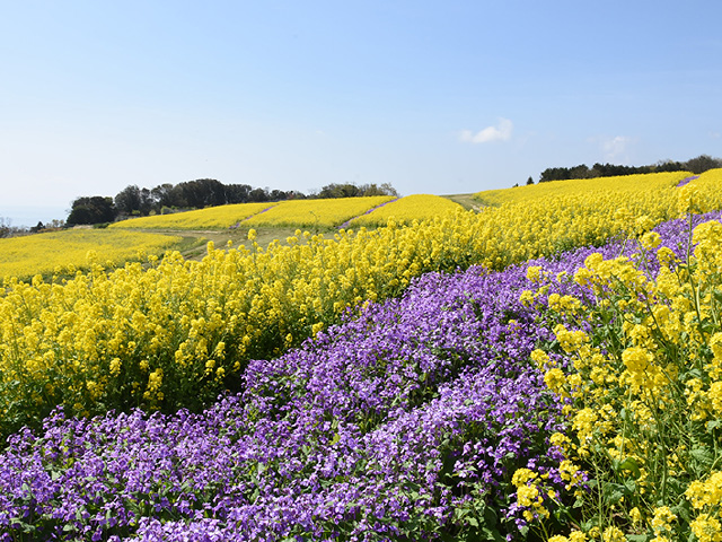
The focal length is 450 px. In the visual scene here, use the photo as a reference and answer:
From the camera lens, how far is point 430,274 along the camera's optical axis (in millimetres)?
8133

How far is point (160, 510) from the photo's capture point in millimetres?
3297

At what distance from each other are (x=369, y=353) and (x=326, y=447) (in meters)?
1.64

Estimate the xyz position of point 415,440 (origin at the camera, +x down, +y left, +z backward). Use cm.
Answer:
(128, -41, -337)

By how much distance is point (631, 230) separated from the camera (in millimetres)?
5012

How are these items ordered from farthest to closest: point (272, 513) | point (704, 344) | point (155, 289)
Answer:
point (155, 289) → point (704, 344) → point (272, 513)

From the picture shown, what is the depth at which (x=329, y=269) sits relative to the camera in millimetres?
8680

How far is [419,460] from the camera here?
335cm

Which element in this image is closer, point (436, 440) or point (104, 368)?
point (436, 440)

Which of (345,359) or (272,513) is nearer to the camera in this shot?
(272,513)

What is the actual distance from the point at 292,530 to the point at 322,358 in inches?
106

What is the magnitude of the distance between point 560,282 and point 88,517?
540 cm

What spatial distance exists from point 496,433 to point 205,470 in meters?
2.32

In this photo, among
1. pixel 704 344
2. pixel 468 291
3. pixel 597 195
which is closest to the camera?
pixel 704 344

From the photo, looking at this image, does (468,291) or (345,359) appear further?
(468,291)

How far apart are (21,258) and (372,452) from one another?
28019 millimetres

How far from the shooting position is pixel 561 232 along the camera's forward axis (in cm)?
1203

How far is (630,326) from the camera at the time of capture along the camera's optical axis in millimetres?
3324

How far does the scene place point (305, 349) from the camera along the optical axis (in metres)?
6.16

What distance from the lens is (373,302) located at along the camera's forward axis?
26.0ft

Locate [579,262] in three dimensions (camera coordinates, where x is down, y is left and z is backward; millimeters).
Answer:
(-150, -3872, -7934)

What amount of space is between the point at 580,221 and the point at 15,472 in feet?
42.7

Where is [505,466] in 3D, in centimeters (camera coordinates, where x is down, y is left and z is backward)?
(154, -114, -352)
